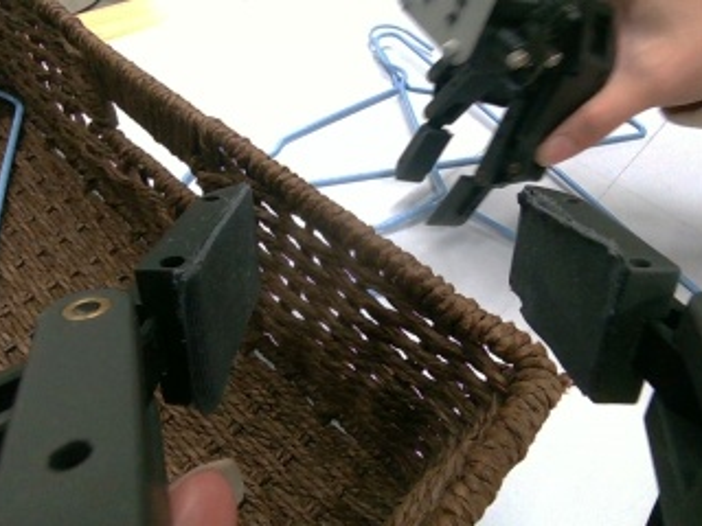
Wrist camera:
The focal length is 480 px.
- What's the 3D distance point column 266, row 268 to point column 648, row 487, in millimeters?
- 209 mm
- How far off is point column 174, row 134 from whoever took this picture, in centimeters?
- 19.5 cm
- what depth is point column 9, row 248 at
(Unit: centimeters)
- 25.9 cm
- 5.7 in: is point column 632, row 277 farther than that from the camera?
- No
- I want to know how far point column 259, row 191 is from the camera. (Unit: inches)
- 6.9 in
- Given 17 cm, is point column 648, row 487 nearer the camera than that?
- No
